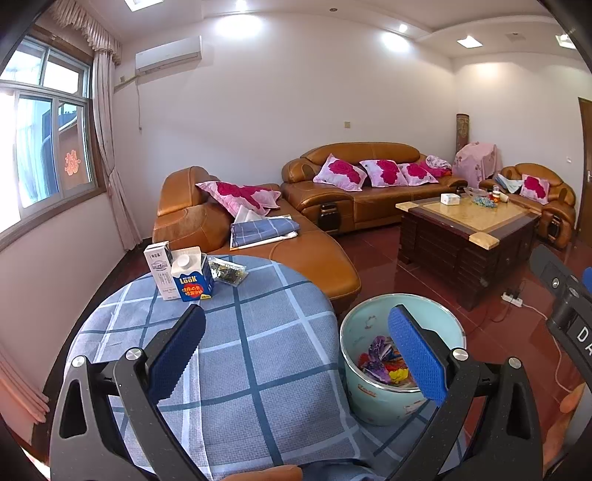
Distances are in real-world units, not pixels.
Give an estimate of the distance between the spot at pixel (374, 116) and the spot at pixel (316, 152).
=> About 1194 millimetres.
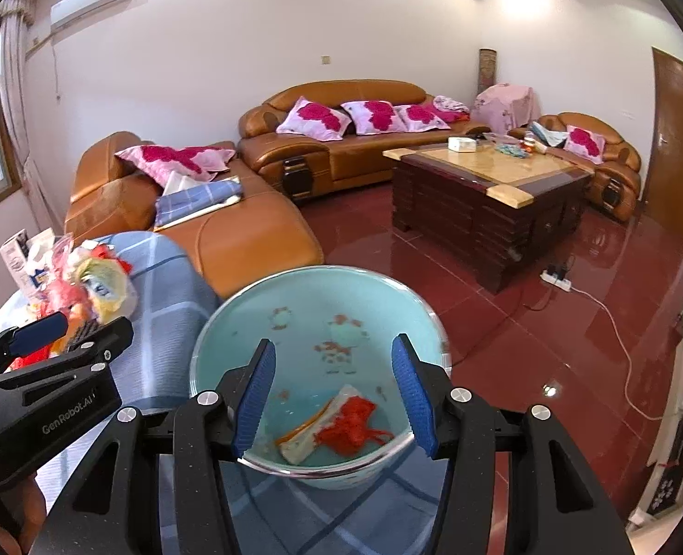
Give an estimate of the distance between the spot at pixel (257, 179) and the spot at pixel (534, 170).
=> About 1403 millimetres.
